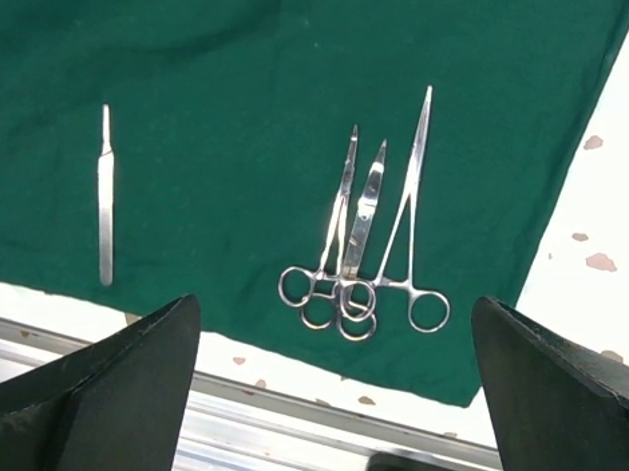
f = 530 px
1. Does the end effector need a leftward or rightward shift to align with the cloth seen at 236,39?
left
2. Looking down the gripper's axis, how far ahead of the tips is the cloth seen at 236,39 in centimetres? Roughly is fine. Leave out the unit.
21
